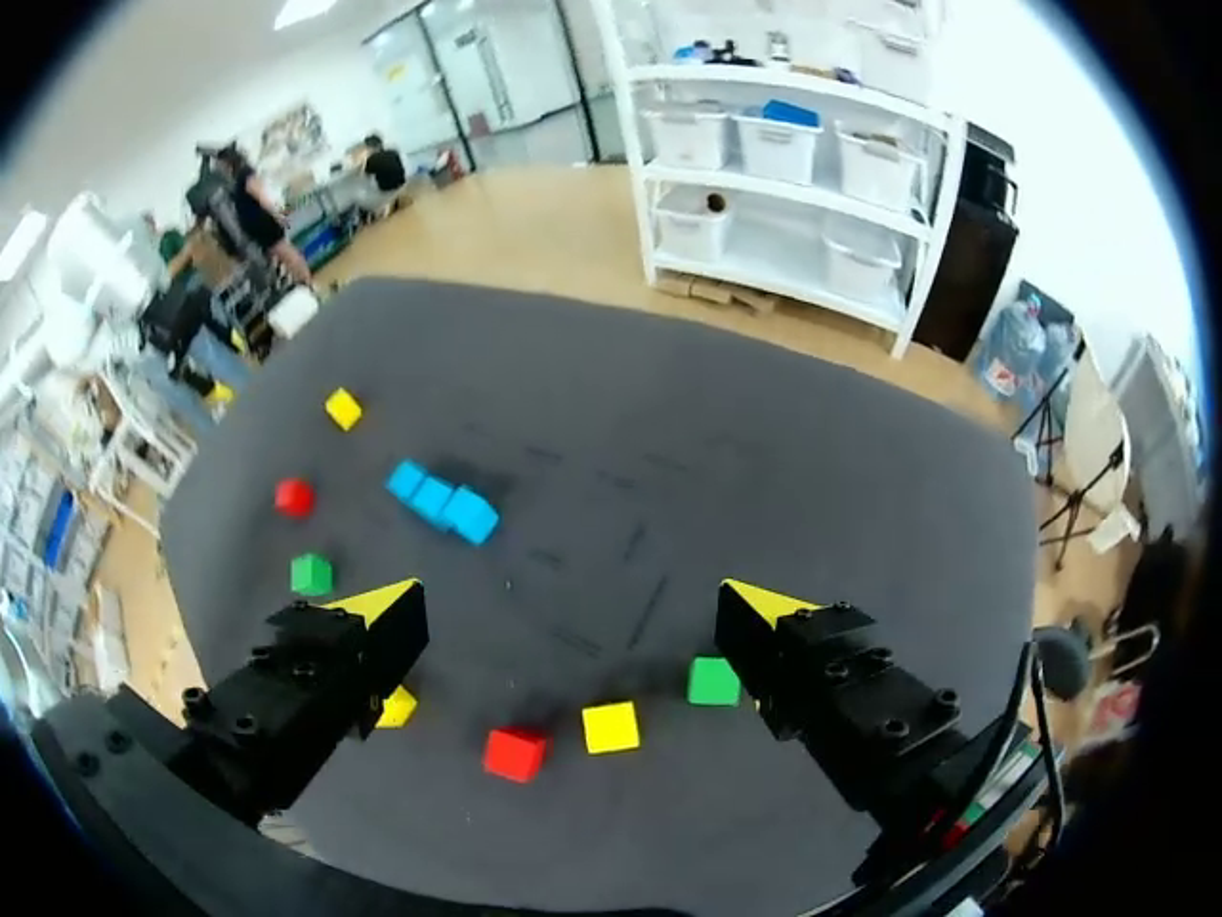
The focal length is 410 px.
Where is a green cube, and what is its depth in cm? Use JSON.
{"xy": [715, 686], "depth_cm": 20.1}
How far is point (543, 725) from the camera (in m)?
0.23
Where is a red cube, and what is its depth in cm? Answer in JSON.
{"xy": [516, 753], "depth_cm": 19.5}
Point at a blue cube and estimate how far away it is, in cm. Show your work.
Location: (472, 516)
Edges: (449, 500), (492, 532)
Apparent size = sqrt((492 - 449)^2 + (532 - 500)^2) = 54 px
True size: about 4.3 cm
Depth = focal length * true size / apparent size = 410 * 4.3 / 54 = 32.6 cm
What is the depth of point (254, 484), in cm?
42.0
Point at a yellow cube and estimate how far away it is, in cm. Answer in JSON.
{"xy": [608, 725], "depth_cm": 20.0}
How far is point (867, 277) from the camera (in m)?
1.10
